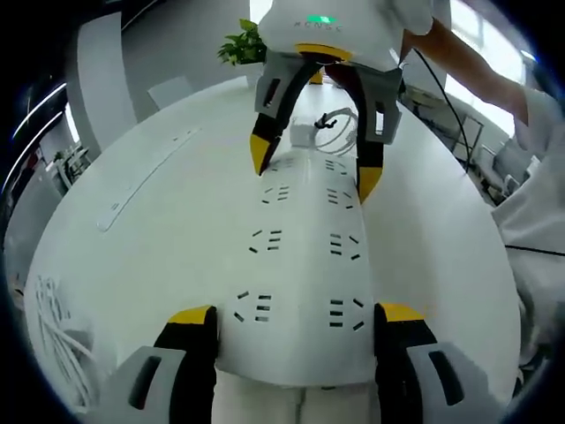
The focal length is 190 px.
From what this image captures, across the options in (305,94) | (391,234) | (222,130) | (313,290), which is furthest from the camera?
(305,94)

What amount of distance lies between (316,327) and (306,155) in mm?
156

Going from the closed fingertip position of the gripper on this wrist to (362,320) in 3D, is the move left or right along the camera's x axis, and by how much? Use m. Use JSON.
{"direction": "right", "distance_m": 0.041}

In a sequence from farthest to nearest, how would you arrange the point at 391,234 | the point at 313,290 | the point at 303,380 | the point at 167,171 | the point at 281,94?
1. the point at 167,171
2. the point at 391,234
3. the point at 281,94
4. the point at 313,290
5. the point at 303,380

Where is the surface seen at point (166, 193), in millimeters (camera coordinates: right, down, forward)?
(-163, -36, 204)

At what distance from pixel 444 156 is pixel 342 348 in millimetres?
407

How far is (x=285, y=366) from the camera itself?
6.6 cm

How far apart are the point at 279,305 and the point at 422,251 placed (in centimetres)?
14.1

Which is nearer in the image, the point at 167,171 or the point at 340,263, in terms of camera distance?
the point at 340,263

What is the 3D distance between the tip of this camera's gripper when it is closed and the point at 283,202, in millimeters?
66

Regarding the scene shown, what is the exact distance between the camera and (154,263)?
0.14m

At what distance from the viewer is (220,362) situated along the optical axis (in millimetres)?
71

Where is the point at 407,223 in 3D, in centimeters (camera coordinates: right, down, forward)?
(11.9, 0.3, 16.4)

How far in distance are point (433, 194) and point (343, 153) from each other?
0.14m

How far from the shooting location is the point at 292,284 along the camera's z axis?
0.09m

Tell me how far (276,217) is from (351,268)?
0.06 metres

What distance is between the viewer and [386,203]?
0.599 ft

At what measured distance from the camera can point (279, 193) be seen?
5.81 inches

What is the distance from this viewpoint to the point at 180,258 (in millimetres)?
144

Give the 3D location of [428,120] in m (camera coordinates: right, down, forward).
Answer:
(1.508, -1.094, 1.406)

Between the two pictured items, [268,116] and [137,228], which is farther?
[137,228]

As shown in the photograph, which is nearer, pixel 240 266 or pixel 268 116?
pixel 240 266

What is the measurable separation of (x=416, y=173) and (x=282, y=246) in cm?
23.5

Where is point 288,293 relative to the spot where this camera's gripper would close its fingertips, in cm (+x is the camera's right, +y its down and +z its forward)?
(0.1, -1.3, -3.4)

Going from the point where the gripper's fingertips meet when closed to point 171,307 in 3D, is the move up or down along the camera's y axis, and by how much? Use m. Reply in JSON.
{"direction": "down", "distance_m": 0.019}

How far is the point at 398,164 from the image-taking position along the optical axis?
0.772ft

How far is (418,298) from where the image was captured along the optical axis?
11.5 cm
